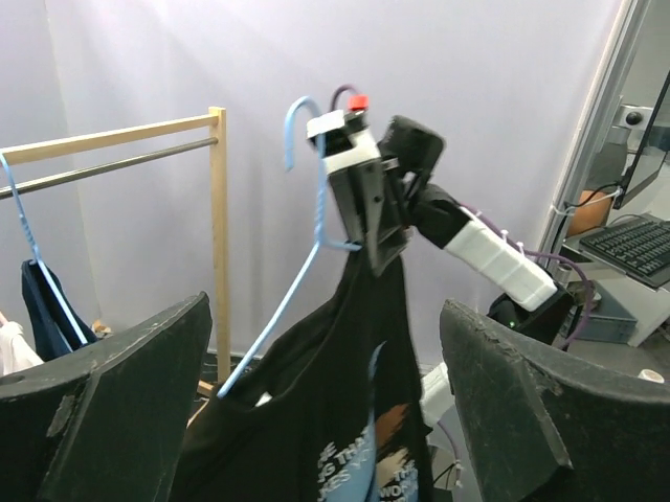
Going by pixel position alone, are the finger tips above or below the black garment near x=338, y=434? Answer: Above
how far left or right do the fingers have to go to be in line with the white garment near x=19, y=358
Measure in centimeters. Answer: 27 centimeters to the left
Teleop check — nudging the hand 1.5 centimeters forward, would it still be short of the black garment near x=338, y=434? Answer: Yes
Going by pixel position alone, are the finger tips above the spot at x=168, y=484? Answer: Yes
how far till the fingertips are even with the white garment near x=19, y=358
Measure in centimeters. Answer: 8 centimeters
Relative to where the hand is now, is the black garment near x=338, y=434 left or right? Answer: Right
